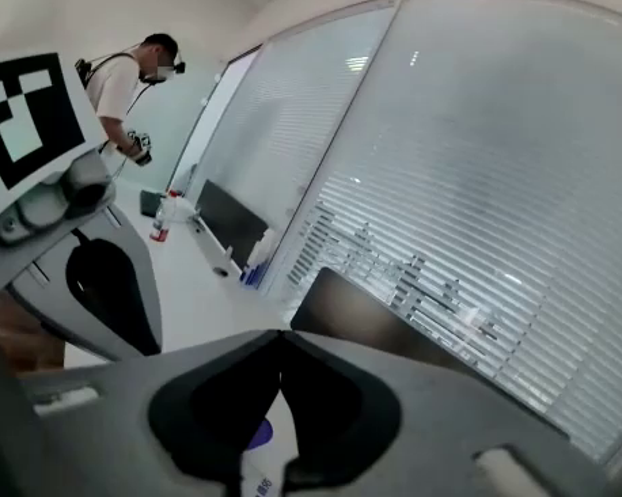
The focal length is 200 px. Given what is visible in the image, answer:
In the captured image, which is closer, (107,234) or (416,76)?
(107,234)

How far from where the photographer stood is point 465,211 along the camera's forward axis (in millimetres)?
436

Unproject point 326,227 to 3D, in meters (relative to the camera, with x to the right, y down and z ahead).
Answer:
(0.051, -0.067, 0.661)

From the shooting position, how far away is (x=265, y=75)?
104.5cm

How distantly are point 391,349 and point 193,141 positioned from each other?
2.428 metres

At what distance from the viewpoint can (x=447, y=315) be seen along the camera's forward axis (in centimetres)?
43.4

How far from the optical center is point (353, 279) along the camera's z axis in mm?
587

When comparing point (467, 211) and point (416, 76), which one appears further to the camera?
point (416, 76)

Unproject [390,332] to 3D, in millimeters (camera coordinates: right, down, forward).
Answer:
(192, 202, 479)

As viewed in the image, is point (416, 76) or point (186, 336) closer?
point (186, 336)

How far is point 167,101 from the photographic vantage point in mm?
1498

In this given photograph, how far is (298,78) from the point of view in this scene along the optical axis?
85.0cm

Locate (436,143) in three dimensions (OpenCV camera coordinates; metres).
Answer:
(0.351, -0.274, 0.481)

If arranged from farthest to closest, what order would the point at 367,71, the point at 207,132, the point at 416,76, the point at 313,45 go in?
the point at 207,132, the point at 313,45, the point at 367,71, the point at 416,76

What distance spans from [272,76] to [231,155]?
0.572 metres

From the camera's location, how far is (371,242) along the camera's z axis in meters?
0.570

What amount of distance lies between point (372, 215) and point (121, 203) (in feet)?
3.637

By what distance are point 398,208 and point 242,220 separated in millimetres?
641

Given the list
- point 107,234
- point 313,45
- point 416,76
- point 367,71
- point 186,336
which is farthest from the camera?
point 313,45

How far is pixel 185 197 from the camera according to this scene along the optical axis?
1.443m

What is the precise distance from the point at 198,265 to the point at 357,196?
61.8cm

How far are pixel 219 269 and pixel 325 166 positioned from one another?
1.865 ft

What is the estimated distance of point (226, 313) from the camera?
56.5cm
